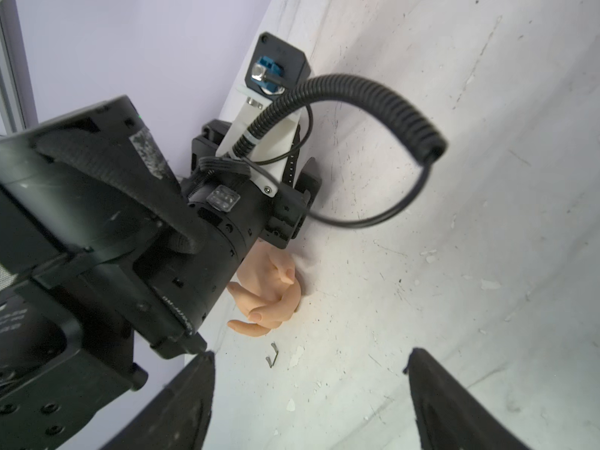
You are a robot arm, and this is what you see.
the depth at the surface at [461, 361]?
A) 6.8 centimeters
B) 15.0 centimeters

B

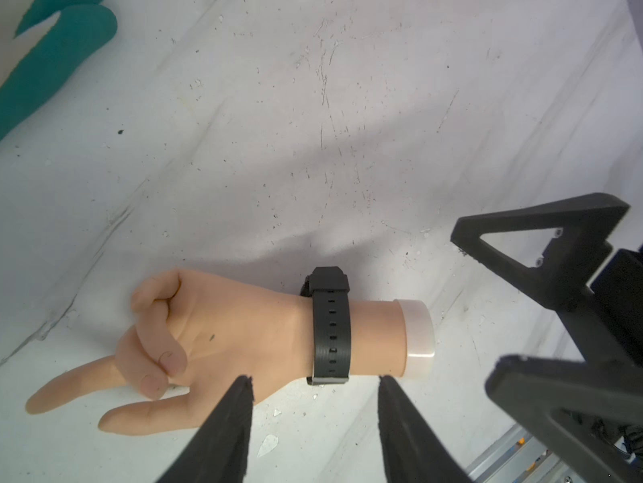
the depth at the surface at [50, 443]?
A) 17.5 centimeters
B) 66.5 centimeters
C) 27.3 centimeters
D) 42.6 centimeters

A

